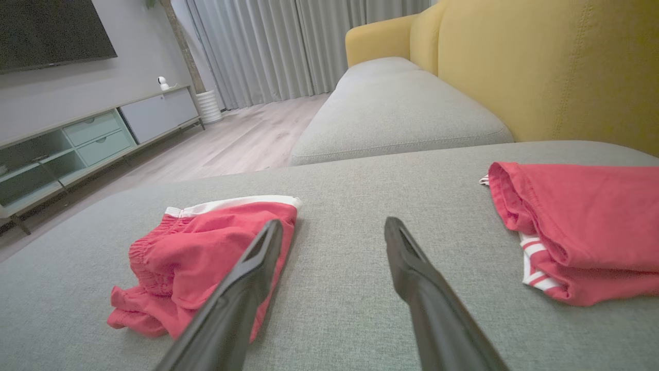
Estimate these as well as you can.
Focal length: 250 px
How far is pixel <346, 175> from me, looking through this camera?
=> ~15.2 in
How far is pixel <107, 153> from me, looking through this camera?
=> ~72.6 in
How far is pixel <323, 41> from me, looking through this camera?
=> ~125.6 in
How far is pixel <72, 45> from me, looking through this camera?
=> ~70.5 in
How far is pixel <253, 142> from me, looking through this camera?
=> ~81.8 in
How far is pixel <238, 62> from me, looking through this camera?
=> ~136.3 in
